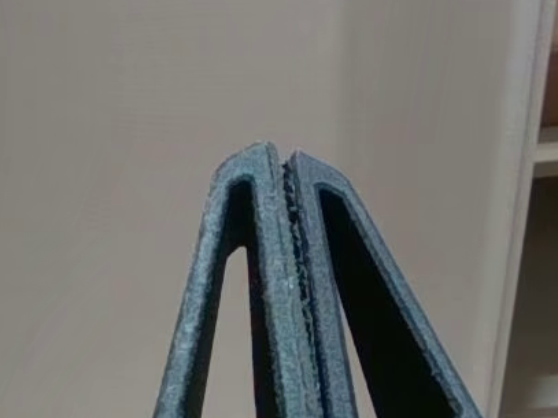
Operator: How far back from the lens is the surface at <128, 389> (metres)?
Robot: 0.678 metres
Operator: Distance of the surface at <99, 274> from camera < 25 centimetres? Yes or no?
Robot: no
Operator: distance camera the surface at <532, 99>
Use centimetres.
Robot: 55.8 centimetres
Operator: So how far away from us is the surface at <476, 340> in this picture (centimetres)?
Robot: 65.9 centimetres
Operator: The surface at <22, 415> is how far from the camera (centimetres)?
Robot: 68.8 centimetres
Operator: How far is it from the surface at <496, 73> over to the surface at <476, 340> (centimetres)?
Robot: 20.9 centimetres
